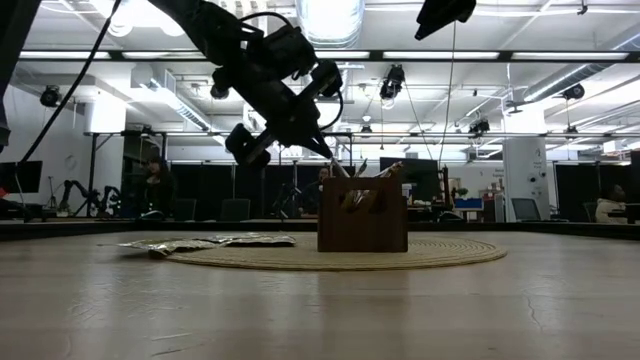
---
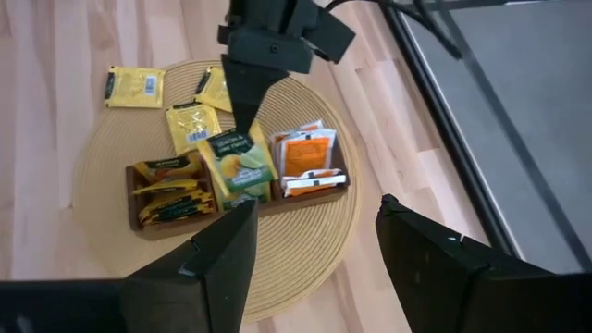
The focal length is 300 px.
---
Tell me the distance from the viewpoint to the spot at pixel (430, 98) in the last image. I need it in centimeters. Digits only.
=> 48.3
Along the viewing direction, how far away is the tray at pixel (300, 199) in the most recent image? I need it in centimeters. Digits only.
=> 35.2
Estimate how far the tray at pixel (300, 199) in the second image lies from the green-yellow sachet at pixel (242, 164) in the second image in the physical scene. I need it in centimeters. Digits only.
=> 8.2
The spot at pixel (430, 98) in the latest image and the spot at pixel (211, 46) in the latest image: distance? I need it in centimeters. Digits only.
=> 35.8
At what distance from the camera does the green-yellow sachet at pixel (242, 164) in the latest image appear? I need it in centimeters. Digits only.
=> 31.3
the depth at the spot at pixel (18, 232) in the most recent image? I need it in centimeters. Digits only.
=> 34.2
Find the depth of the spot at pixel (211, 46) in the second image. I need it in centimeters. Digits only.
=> 47.2
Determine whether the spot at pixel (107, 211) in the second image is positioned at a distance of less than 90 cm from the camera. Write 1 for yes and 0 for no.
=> 1
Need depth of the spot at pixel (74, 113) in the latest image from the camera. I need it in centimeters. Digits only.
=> 40.2
